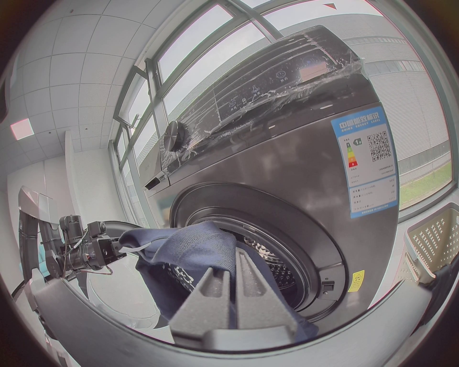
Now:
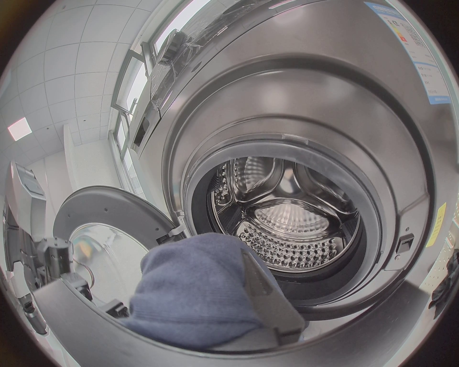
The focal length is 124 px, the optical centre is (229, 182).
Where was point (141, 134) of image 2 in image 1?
[152, 183]
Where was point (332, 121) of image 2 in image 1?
[269, 224]
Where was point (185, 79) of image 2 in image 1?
[187, 172]
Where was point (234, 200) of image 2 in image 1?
hidden
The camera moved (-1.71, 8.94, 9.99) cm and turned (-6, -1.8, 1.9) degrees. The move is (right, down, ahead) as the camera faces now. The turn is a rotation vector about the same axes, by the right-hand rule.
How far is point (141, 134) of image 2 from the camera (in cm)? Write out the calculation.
In image 1: (152, 183)
Lens distortion: too large to triangulate
Depth by eye ≈ 23.9 cm
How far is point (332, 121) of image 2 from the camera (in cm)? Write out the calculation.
In image 1: (269, 224)
Lens distortion: too large to triangulate
Depth by eye ≈ 7.5 cm
